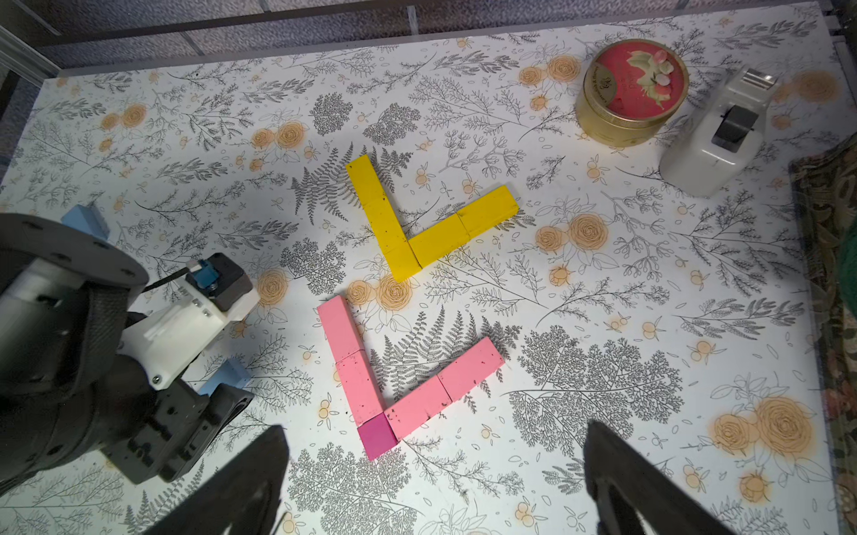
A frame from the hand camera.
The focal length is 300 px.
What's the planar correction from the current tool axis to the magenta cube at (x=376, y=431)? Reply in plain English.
To line the gripper up with the magenta cube at (x=376, y=431) in its own frame, it should move 5 centimeters left and 17 centimeters down.
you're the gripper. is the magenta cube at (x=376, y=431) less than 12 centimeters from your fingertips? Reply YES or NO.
NO
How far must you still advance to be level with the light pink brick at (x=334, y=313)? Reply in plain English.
Depth-wise, along the approach, the light pink brick at (x=334, y=313) lies in front of the fingers by 20 centimeters.
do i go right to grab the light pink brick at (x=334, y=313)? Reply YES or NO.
NO
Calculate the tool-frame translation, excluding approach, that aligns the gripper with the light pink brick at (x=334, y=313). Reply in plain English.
In the tool frame, pointing the fingers straight at the light pink brick at (x=334, y=313) calls for a shift of 11 centimeters left and 9 centimeters down.
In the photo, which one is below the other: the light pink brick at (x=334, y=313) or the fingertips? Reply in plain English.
In the photo, the fingertips are below the light pink brick at (x=334, y=313).
